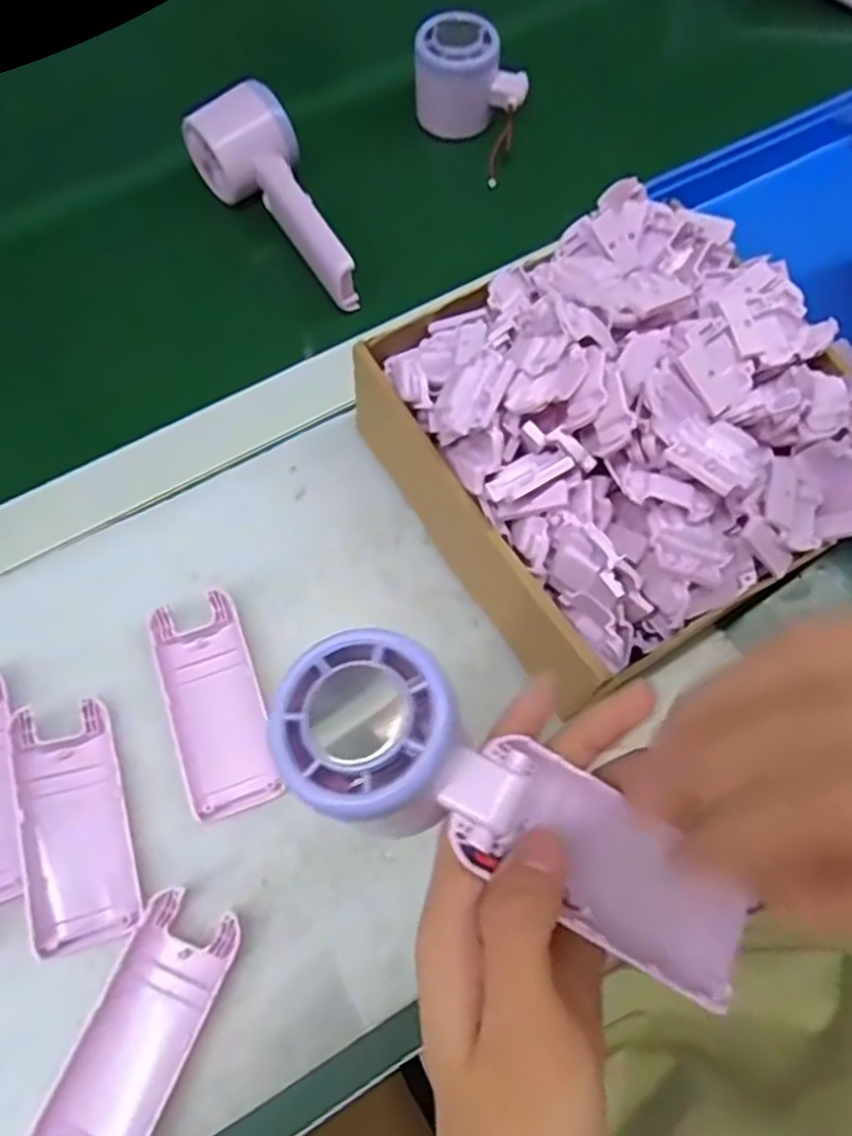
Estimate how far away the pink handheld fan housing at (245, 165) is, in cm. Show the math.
Edges: (238, 83), (353, 312)
Actual size ≈ 15.9 cm
Size in the image = sqrt((353 - 238)^2 + (312 - 83)^2) = 256 px
Focal length ≈ 760 px
Depth = focal length * actual size / size in the image = 760 * 15.9 / 256 = 47.2 cm
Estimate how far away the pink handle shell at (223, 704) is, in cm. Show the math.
Edges: (208, 591), (261, 804)
Actual size ≈ 10.5 cm
Size in the image = sqrt((261 - 208)^2 + (804 - 591)^2) = 219 px
Depth = focal length * actual size / size in the image = 760 * 10.5 / 219 = 36.4 cm
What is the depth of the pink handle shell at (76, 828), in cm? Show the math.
Edges: (28, 708), (69, 951)
Actual size ≈ 10.9 cm
Size in the image = sqrt((69 - 28)^2 + (951 - 708)^2) = 246 px
Depth = focal length * actual size / size in the image = 760 * 10.9 / 246 = 33.7 cm
